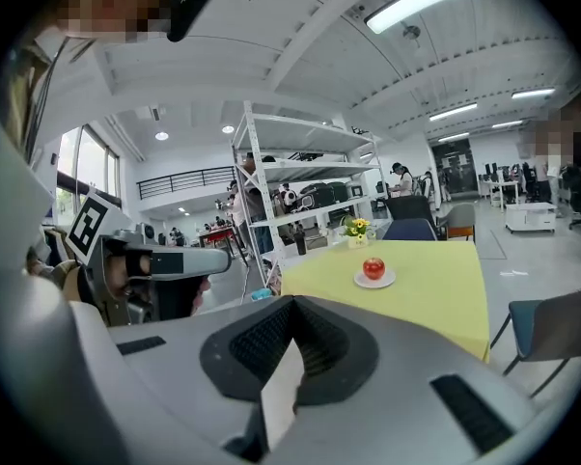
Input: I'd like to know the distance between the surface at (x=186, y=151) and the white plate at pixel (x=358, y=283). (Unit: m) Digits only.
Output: 7.52
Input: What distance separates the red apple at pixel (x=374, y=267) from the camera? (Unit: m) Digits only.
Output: 0.47
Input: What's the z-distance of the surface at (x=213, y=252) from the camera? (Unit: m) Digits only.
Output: 0.14
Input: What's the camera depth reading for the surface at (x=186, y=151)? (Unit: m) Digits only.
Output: 5.03
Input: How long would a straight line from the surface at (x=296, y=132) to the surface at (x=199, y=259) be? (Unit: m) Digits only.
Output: 1.64
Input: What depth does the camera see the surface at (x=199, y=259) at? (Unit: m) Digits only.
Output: 0.13
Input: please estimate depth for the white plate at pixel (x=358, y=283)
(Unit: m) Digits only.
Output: 0.50
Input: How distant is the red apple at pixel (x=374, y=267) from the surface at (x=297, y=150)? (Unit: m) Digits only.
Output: 1.89
